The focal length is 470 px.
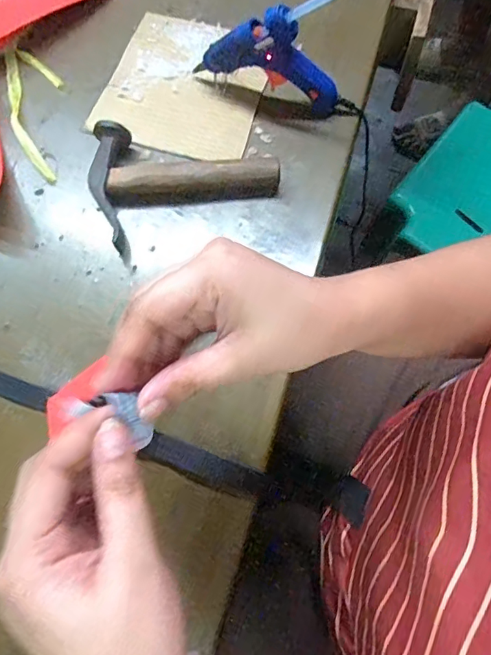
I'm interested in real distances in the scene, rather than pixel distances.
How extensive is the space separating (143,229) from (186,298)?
9.33 inches

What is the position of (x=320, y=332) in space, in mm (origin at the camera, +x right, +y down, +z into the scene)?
(36, 2, 225)

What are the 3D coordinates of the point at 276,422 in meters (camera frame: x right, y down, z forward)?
(0.025, 0.072, 0.369)

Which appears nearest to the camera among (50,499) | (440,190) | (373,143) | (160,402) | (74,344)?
(50,499)

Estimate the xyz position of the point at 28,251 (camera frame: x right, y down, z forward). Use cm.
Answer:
(-19.0, -6.8, 42.5)

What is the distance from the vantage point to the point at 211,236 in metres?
0.422

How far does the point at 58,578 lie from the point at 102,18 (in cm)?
54.3

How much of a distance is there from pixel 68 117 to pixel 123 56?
8.8 cm

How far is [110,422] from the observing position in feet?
0.683

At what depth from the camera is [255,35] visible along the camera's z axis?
40.3 centimetres

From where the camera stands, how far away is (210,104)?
467 millimetres

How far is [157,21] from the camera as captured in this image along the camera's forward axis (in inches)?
19.59

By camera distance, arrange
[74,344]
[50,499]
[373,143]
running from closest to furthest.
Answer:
[50,499] → [74,344] → [373,143]

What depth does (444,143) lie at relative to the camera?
77.2cm

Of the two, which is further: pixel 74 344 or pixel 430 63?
pixel 430 63

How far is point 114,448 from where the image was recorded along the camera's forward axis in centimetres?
20.6

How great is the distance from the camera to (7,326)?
0.402 meters

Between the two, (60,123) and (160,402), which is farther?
(60,123)

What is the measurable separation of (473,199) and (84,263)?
63.4cm

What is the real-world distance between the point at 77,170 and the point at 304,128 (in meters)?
0.221

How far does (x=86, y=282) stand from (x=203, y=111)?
0.208 metres

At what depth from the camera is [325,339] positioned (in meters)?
0.229

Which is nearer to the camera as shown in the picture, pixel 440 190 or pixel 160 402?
pixel 160 402
